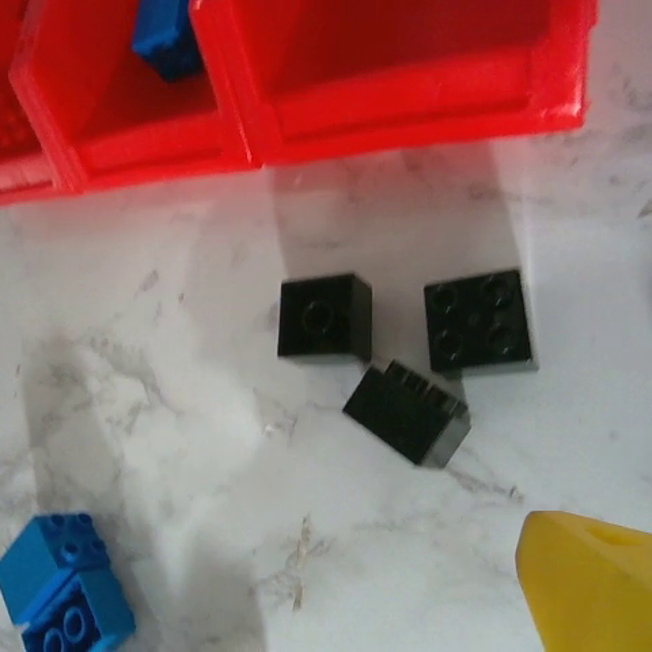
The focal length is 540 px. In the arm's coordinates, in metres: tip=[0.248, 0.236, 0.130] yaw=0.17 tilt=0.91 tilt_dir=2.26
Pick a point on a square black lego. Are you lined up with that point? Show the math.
Square black lego: at (326, 311)
Where the gripper would land, going straight down: (439, 524)
Error right in the picture ≈ -0.027 m
Error up in the picture ≈ 0.078 m
Picture right, in the arm's axes = (cos(yaw), sin(yaw)) = (cos(0.17), sin(0.17)) = (0.986, 0.169)
Picture up, in the arm's axes = (-sin(yaw), cos(yaw)) = (-0.169, 0.986)
Move = error right × picture right + error up × picture up = -0.027 × (0.986, 0.169) + 0.078 × (-0.169, 0.986) = (-0.040, 0.072) m
Target = tip + move = (0.248, 0.236) + (-0.040, 0.072) = (0.208, 0.308) m
Distance to move = √((-0.040)² + 0.072²) = 0.082 m
Lined up (within 0.02 m)? 0.082 ≥ 0.02, so no
